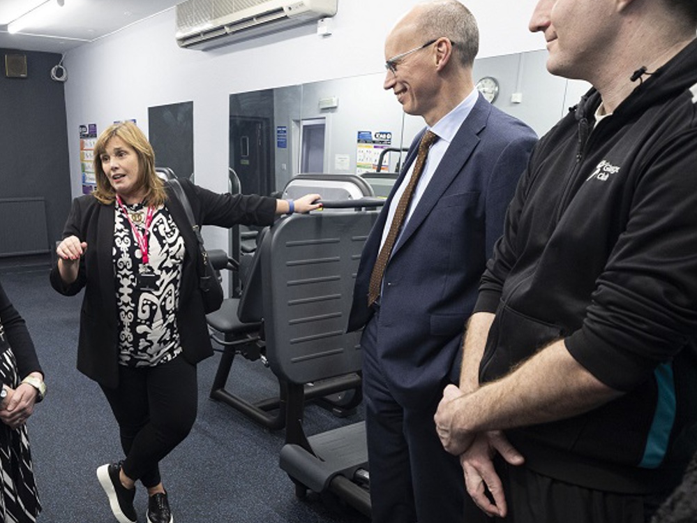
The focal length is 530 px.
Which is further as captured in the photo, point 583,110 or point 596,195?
point 583,110

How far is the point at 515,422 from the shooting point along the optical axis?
0.87 meters

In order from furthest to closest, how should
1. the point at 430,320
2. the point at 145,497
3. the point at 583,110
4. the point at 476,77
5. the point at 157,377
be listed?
the point at 476,77, the point at 145,497, the point at 157,377, the point at 430,320, the point at 583,110

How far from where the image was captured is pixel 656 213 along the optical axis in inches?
29.6

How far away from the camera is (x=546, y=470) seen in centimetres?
89

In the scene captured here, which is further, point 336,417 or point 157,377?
point 336,417

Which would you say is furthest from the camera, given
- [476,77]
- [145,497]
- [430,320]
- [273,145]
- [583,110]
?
[273,145]

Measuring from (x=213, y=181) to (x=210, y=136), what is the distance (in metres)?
0.40

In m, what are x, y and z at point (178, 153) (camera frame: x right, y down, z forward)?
(-1.68, -1.06, 5.05)

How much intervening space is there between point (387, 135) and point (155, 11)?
10.2 ft

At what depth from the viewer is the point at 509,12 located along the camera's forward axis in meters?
2.65

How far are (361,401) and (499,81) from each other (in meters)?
1.86

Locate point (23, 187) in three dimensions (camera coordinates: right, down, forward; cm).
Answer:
(-445, -101, 669)

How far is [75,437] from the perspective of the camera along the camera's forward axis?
2633 millimetres

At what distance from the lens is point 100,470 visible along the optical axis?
6.78ft

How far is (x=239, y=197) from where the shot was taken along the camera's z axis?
7.15 ft

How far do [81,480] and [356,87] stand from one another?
106 inches

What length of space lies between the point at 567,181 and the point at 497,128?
533 mm

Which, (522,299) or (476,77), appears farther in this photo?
(476,77)

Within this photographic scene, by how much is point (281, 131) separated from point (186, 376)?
2.52m

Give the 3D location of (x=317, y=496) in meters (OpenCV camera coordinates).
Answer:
(-0.14, 1.00, 2.29)

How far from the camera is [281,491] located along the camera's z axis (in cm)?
235

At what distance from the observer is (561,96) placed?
2.50 meters
